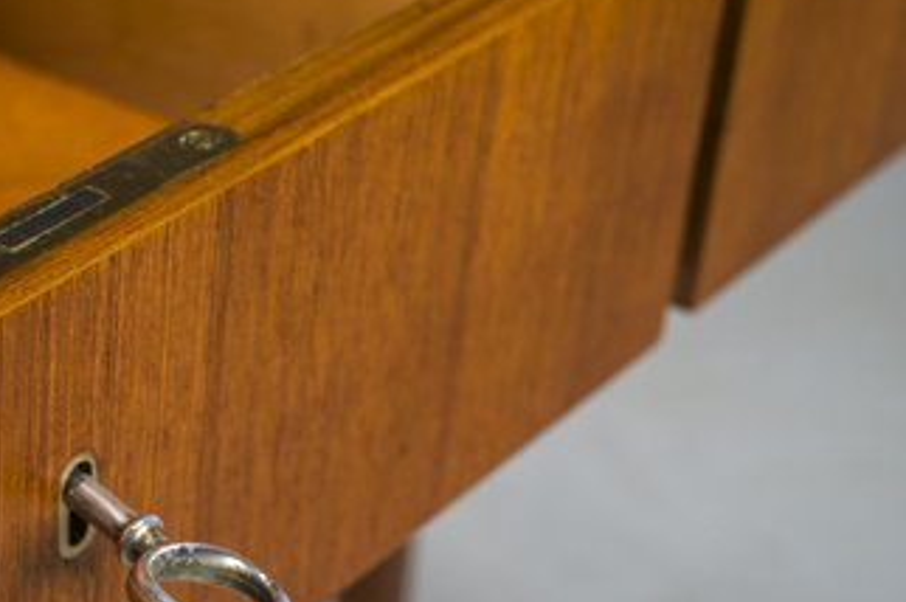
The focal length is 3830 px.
1. What is the maximum extent of the keyhole slot (meters)?
0.018
2. How far into the scene is the keyhole slot, counting from the camera (meters)?
0.650
